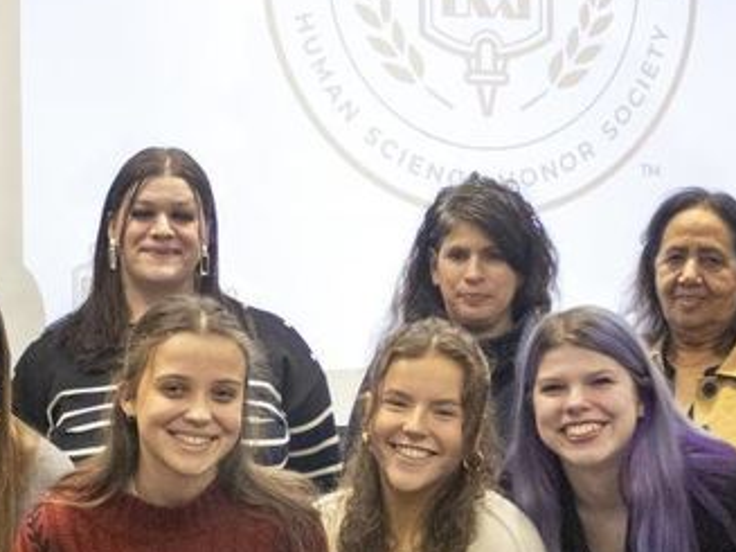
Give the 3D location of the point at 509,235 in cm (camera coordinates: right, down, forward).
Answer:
(23, -7, 301)

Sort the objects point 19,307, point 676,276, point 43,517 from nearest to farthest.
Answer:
point 43,517 → point 676,276 → point 19,307

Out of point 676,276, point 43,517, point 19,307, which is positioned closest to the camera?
point 43,517

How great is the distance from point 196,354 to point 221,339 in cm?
5

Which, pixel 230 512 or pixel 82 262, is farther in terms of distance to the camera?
pixel 82 262

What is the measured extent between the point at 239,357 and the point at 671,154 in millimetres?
2206

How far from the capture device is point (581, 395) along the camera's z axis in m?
2.41

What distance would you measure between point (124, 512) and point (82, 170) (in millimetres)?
1589

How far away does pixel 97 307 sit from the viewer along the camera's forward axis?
2953mm

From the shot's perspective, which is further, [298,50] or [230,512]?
[298,50]

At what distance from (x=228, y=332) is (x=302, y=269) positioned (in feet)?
5.35

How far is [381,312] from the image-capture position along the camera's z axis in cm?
411

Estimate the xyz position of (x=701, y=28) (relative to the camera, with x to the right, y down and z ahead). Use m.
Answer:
(0.80, -0.60, 4.43)

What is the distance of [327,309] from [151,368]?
1.69 meters

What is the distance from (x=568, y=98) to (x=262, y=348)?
161cm

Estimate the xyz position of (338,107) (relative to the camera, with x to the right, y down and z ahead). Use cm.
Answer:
(-7, -38, 409)

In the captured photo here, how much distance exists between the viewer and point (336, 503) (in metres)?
2.49

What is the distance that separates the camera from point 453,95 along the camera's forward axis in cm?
422

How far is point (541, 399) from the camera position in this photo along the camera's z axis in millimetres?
2442

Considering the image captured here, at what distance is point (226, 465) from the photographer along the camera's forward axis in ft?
7.93

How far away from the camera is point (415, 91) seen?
4188 millimetres

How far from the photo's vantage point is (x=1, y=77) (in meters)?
3.74

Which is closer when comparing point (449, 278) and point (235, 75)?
point (449, 278)
